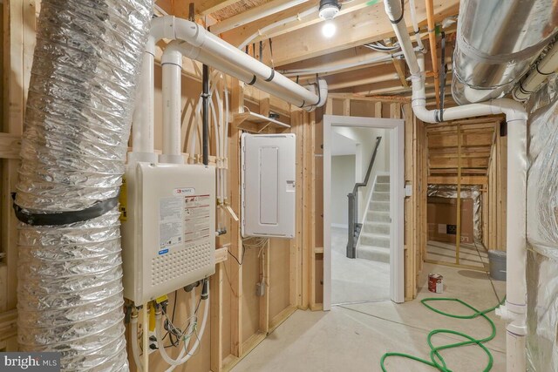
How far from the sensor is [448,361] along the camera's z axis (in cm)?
202

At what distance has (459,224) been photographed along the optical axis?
4188 mm

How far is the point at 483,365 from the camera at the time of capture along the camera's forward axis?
6.49 ft

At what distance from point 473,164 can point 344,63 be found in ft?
13.2

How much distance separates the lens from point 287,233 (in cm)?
211

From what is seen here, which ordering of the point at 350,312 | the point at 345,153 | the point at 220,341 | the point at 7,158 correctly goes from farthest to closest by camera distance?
the point at 345,153, the point at 350,312, the point at 220,341, the point at 7,158

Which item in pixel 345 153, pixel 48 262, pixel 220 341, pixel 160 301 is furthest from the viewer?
pixel 345 153

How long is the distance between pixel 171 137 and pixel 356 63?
1853 millimetres

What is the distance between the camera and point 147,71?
42.9 inches

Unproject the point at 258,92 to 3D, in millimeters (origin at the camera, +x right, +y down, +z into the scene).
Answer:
(-187, -850, 2289)

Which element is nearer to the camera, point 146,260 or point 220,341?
point 146,260

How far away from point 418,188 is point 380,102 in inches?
61.2

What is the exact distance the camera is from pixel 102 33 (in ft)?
2.56

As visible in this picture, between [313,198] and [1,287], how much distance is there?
7.81 ft

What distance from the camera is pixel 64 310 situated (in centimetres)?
74

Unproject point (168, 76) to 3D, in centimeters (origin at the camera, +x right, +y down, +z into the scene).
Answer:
(-53, -53, 120)

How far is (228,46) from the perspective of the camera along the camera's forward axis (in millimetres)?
1423

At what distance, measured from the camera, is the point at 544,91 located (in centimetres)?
150

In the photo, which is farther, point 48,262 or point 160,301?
point 160,301

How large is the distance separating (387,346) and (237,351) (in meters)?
1.30

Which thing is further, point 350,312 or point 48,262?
point 350,312

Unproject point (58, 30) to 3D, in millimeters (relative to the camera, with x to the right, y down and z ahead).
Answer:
(-659, -467, 752)

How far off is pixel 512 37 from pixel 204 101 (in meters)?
1.44
